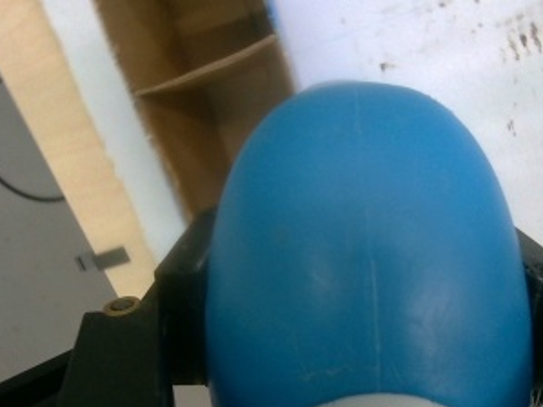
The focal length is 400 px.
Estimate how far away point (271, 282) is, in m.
0.068
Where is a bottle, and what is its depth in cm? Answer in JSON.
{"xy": [365, 264], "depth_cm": 6.6}
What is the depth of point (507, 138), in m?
0.407
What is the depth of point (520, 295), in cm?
7.3
